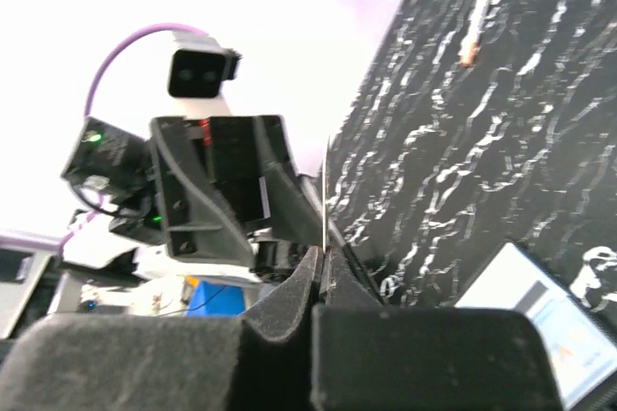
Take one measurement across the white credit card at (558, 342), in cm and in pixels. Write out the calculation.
True span ≈ 13.7 cm
Edges: (481, 271), (601, 382)
Span in the image = √((601 − 481)² + (382 − 271)²) = 163 px
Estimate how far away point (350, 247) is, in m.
0.63
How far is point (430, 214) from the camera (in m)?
0.49
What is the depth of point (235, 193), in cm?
28.5
